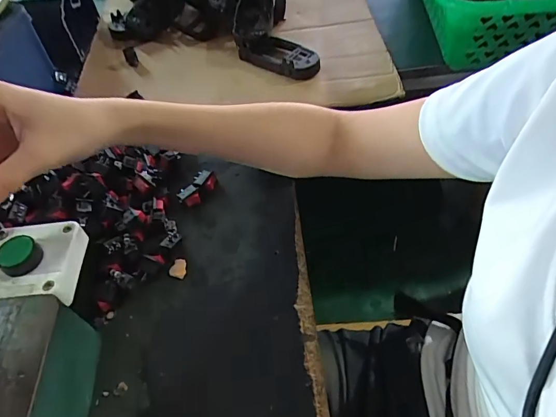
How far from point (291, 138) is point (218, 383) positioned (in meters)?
0.21

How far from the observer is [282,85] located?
1.573 feet

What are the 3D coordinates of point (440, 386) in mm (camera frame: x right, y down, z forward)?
(152, 166, 383)

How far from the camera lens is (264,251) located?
0.35 m

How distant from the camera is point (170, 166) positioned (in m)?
0.41

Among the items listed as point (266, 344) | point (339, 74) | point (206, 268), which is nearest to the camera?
point (266, 344)

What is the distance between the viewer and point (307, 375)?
291mm

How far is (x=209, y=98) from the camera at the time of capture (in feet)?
1.80

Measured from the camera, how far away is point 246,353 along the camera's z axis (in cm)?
30.3

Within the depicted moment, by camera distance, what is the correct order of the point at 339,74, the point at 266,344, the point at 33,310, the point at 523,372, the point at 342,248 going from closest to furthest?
the point at 523,372
the point at 33,310
the point at 266,344
the point at 339,74
the point at 342,248

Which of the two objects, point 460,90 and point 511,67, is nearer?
point 511,67

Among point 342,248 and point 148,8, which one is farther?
point 342,248

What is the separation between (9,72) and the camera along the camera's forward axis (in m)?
0.47

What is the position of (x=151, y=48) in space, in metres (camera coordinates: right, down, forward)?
(-0.168, -0.213, 0.545)

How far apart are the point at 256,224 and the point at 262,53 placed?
0.812 ft

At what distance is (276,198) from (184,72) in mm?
249

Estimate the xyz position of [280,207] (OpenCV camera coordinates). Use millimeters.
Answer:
(2, -1, 386)

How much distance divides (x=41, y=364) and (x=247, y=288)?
0.487ft

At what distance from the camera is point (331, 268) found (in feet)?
3.36

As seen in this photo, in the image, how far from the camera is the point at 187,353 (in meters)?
0.31

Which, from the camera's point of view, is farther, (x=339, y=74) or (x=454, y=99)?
(x=339, y=74)

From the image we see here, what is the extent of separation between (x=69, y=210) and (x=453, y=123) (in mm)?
310

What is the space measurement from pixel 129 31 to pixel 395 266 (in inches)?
32.03
